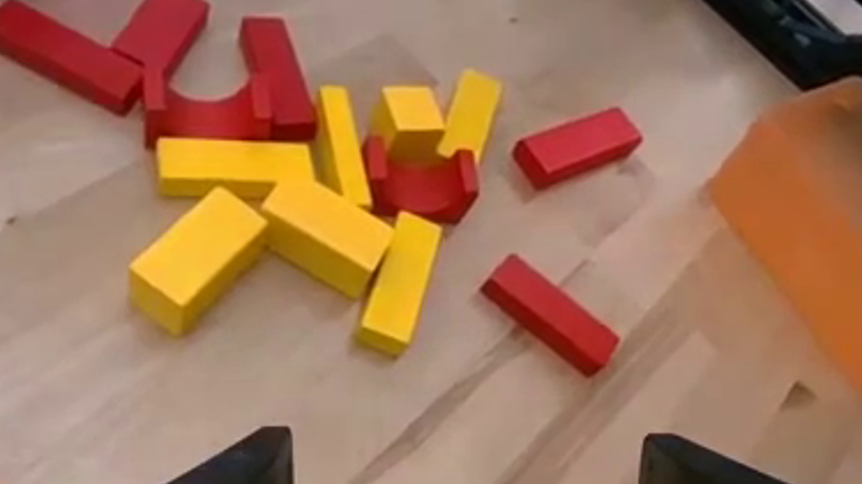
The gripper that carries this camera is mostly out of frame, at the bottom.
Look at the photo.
What's the along-axis gap between the gripper tips and the yellow block at (201, 254)?
A: 8.8 inches B: 17.5 inches C: 4.4 inches D: 34.8 inches
-> A
Relative to the gripper, how far over to the left or right is the yellow block at (201, 254)?
A: 3.8 inches right B: 3.8 inches left
-> B
